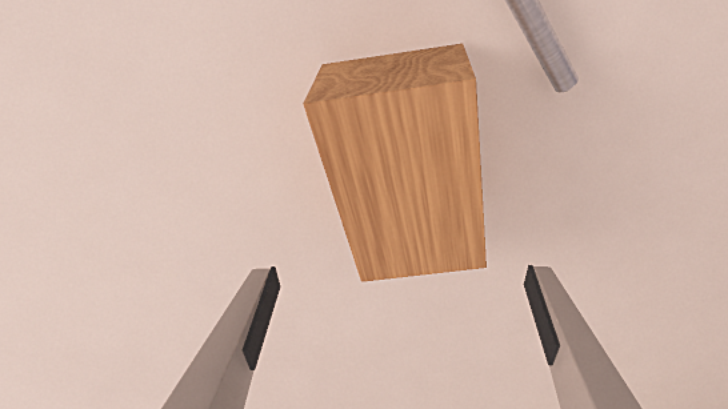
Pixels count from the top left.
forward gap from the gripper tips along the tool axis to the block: 3.0 centimetres.
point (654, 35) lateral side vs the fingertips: Right.
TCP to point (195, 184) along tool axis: 6.3 centimetres.
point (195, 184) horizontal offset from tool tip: Left 8.3 centimetres.
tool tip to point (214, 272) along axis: 6.3 centimetres.
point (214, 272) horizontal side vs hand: Left.
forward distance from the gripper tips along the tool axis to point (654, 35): 6.2 centimetres.
